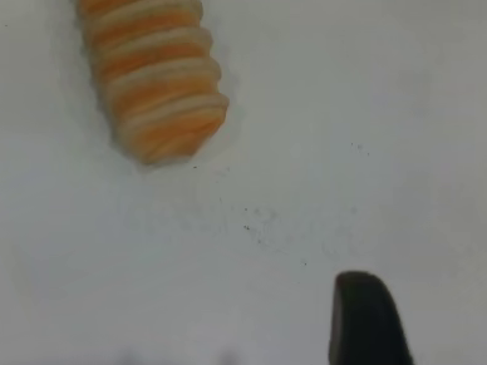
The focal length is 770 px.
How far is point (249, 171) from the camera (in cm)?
37.3
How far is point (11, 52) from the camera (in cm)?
37.3
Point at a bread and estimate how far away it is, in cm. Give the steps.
Position in the image: (143, 29)
Opposite edges: (83, 43), (202, 12)
Apparent size = sqrt((202 - 83)^2 + (43 - 12)^2) = 123 px
Actual size: about 5.6 cm
Depth = focal length * actual size / apparent size = 770 * 5.6 / 123 = 35.1 cm
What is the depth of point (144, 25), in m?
0.341
